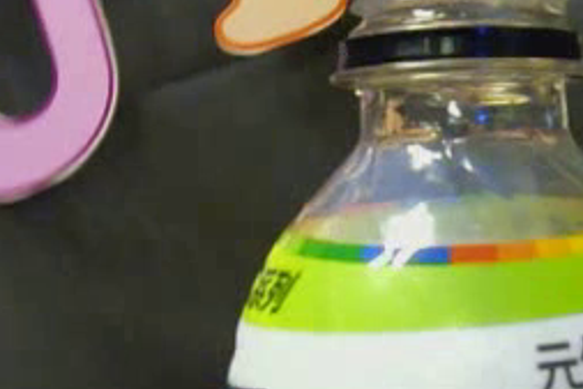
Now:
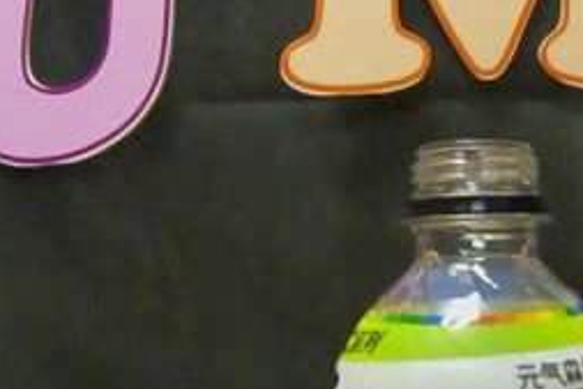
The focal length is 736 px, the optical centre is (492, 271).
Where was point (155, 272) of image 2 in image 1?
[173, 246]
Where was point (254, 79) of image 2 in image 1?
[195, 55]
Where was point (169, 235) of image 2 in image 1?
[173, 211]
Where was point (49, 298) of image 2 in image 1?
[89, 297]
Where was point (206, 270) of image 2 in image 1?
[216, 231]
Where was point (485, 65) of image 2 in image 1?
out of view
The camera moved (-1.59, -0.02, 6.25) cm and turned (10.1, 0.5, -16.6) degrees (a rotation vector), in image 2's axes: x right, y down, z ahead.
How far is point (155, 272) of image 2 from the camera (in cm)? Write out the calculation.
Match in image 1: (173, 246)
Lens distortion: too large to triangulate
Depth by eye: about 53.5 cm
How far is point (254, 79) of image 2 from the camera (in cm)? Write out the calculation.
Match in image 1: (195, 55)
Lens distortion: too large to triangulate
Depth by eye: about 54.1 cm
